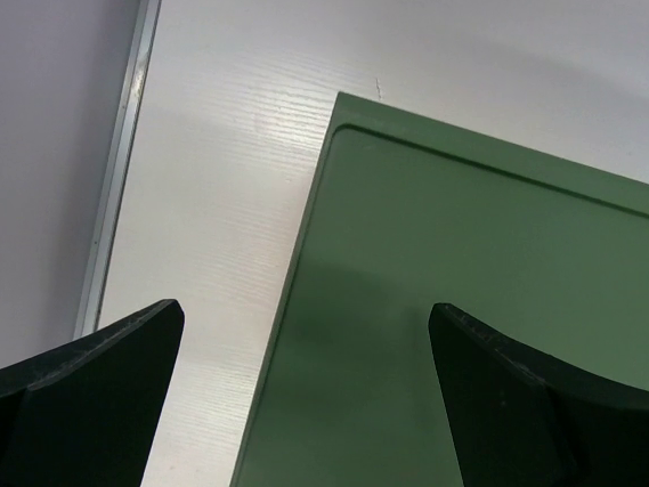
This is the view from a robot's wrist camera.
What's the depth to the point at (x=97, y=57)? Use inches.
14.2 in.
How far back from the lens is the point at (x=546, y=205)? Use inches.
6.9 in.
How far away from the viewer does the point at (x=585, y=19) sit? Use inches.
15.3 in.
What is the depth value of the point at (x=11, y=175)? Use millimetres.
294 mm.
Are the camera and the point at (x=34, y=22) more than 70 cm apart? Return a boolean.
False
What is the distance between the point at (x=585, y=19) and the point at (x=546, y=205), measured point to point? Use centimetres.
31.0 cm.
